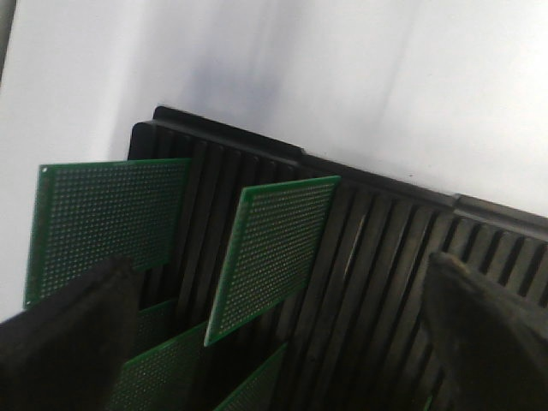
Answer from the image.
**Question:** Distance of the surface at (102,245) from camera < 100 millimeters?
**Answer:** no

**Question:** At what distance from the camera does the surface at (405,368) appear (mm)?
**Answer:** 209

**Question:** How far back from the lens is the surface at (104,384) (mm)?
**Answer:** 88

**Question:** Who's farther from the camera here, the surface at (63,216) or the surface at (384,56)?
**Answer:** surface at (384,56)

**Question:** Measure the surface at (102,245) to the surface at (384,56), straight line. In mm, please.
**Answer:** 171

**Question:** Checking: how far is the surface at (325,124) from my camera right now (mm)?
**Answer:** 236

